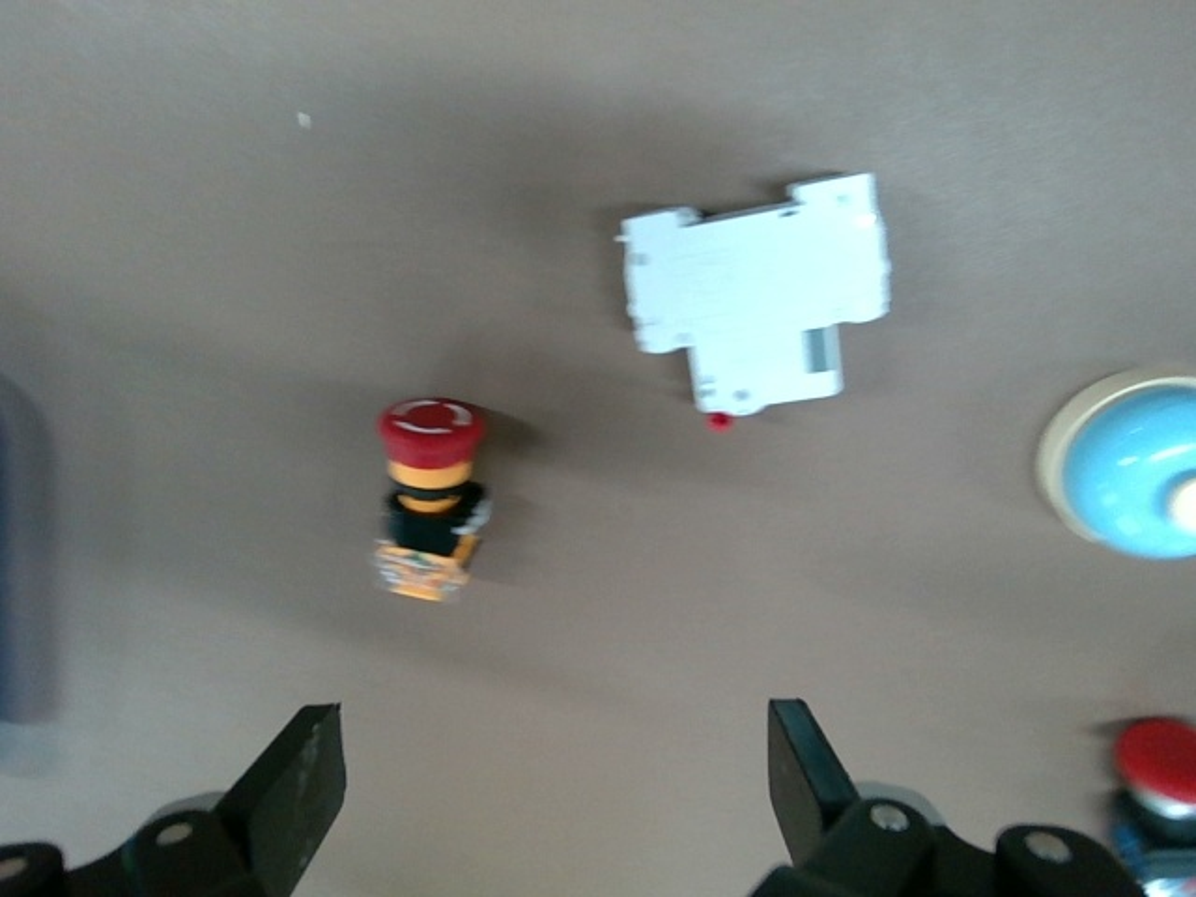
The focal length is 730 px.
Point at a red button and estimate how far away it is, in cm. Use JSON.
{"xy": [430, 434], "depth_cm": 26.6}
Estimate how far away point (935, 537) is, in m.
0.28
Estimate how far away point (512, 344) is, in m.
0.28
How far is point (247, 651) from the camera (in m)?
0.36
